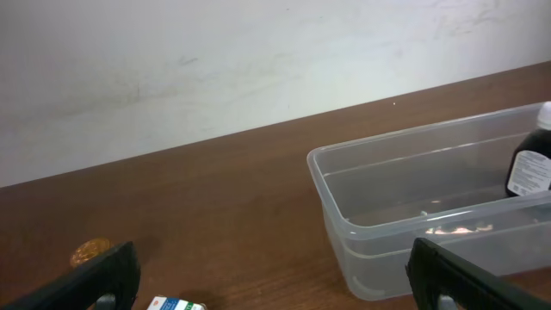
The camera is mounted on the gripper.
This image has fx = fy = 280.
Prompt: which way does the container at (410, 183) need to move to get to the dark bottle at (529, 176)? left or right?
Response: right

Prompt: After a forward step of 11 centimeters, would the gripper's fingertips sit short of the container at (410, 183)?
Response: yes

